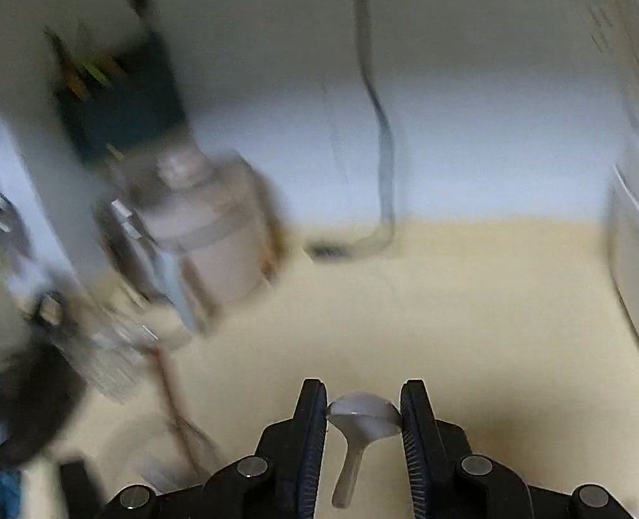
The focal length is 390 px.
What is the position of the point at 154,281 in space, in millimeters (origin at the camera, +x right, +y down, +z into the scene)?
(-281, 33, 628)

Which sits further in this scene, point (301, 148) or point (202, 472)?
point (301, 148)

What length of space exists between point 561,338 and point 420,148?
30.7 centimetres

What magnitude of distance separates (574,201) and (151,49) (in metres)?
0.659

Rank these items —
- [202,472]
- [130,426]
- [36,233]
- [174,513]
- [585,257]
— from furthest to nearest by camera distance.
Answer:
1. [36,233]
2. [585,257]
3. [130,426]
4. [202,472]
5. [174,513]

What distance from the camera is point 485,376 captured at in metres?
0.372

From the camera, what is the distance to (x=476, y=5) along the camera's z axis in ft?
1.235

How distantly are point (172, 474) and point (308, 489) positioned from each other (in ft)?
1.208

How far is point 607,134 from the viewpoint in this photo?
402 mm

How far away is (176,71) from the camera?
53.7 cm

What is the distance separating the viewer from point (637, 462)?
0.232 m

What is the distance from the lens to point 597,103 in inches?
15.22

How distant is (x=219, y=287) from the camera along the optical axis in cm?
54.4

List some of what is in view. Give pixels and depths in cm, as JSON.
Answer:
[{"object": "small white spoon", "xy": [362, 420], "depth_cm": 11.2}]

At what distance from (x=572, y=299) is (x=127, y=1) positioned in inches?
30.82

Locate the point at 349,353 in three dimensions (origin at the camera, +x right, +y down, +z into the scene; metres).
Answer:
(0.035, 0.109, 0.449)

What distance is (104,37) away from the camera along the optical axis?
522mm
